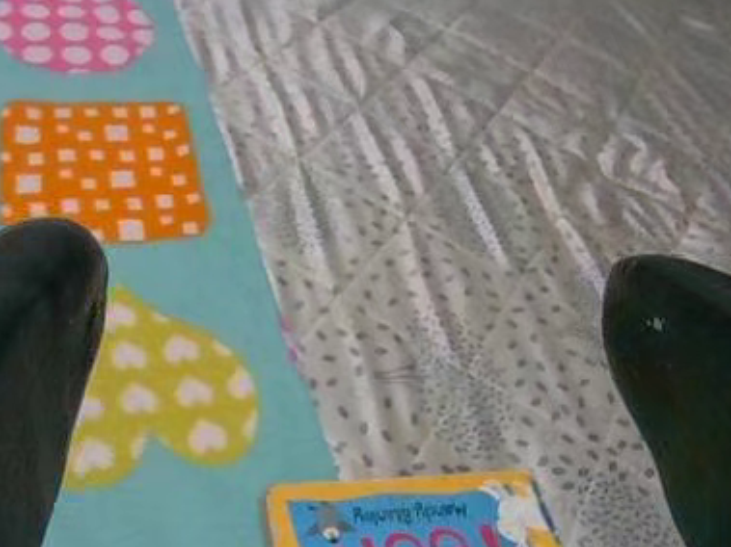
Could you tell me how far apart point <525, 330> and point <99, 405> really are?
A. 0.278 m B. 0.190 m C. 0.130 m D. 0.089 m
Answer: A. 0.278 m
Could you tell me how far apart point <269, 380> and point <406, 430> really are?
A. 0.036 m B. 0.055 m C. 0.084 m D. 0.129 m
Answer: C. 0.084 m
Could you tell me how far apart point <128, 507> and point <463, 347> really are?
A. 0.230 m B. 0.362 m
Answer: A. 0.230 m
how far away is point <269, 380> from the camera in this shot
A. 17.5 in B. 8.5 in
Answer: A. 17.5 in
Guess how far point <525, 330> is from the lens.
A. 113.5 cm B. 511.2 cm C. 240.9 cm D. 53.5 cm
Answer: D. 53.5 cm
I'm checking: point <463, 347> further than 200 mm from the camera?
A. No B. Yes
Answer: B. Yes
